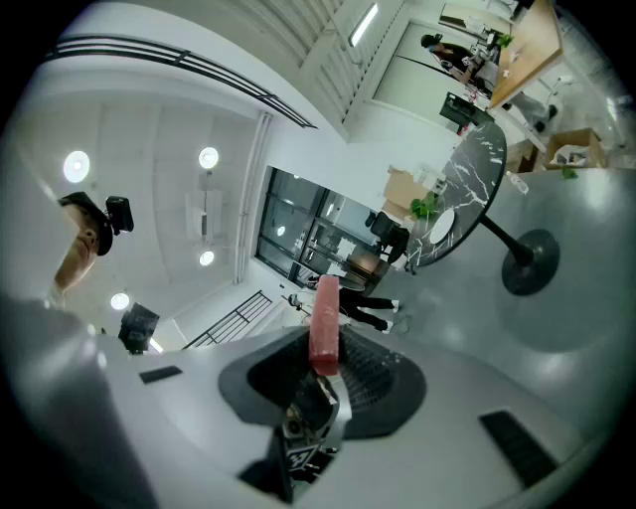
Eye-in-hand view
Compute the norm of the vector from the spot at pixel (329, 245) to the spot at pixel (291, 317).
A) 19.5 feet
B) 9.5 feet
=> B) 9.5 feet
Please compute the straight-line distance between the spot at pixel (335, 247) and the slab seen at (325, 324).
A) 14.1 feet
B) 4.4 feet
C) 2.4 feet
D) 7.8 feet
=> A) 14.1 feet
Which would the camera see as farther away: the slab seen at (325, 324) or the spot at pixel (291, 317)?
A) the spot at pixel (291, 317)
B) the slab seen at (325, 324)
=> A) the spot at pixel (291, 317)
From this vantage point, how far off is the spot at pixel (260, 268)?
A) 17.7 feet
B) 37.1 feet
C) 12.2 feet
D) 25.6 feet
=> A) 17.7 feet
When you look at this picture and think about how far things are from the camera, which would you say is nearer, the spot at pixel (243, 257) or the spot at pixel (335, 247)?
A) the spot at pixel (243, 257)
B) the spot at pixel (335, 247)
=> B) the spot at pixel (335, 247)
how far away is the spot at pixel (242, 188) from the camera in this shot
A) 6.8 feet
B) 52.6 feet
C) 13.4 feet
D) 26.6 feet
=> C) 13.4 feet
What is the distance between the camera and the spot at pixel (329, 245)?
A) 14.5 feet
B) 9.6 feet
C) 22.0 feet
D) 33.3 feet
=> A) 14.5 feet
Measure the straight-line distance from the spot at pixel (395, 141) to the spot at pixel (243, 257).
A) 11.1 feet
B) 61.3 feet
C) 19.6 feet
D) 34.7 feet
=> C) 19.6 feet
